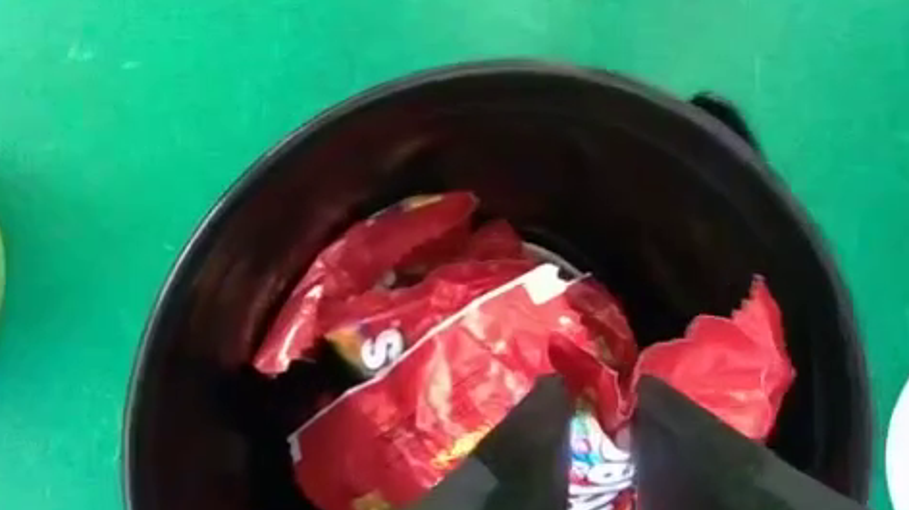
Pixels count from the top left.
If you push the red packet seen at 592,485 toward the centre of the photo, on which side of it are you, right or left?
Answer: right
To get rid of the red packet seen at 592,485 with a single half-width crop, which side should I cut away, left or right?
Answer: right
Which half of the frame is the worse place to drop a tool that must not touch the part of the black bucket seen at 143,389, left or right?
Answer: left
